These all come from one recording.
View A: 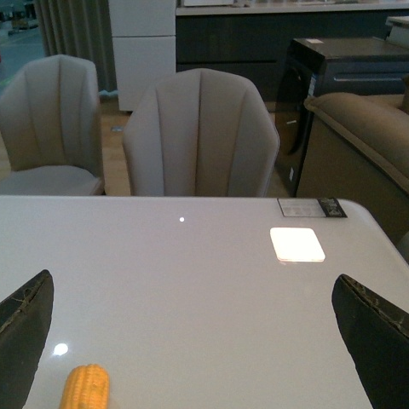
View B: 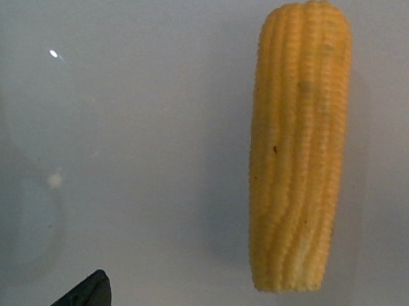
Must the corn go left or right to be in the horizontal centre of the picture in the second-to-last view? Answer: right
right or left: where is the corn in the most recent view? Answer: right
